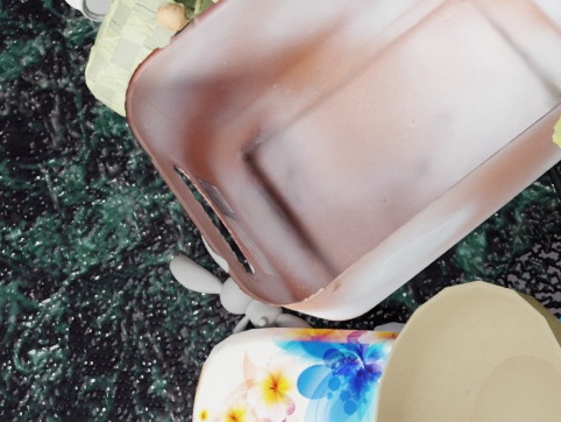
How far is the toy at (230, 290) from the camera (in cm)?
72.1
